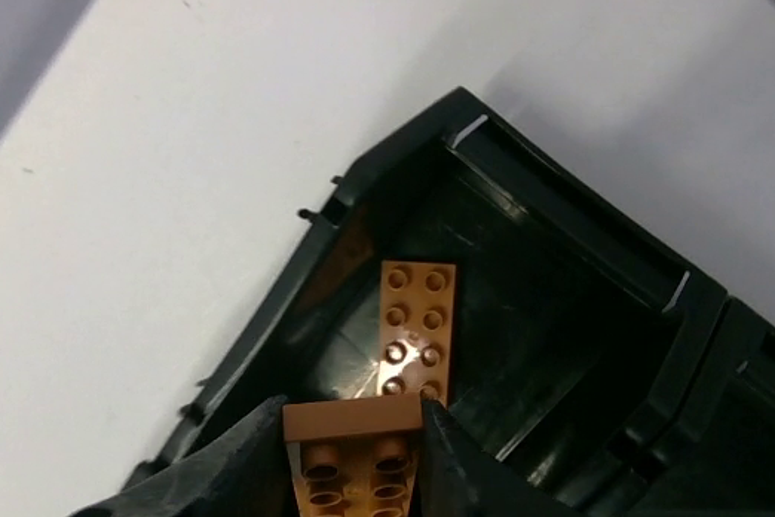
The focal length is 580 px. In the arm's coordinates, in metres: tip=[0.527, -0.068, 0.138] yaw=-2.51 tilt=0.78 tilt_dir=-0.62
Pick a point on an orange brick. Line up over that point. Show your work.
Orange brick: pixel (351, 498)
Going straight down, the gripper lands at: (353, 414)
Offset right in the image ≈ -0.002 m
Offset up in the image ≈ -0.025 m
Image right, in the arm's axes = (cos(yaw), sin(yaw)) = (cos(-2.51), sin(-2.51)) = (-0.807, -0.590)
Image up, in the arm's axes = (-sin(yaw), cos(yaw)) = (0.590, -0.807)
Move = offset right * image right + offset up * image up = -0.002 * (-0.807, -0.590) + (-0.025) * (0.590, -0.807) = (-0.013, 0.021) m
Target = tip + move = (0.527, -0.068) + (-0.013, 0.021) = (0.514, -0.047) m
Distance to move = sqrt((-0.013)^2 + 0.021^2) = 0.025 m
Lined up to begin with (within 0.02 m)? 0.025 >= 0.02, so no
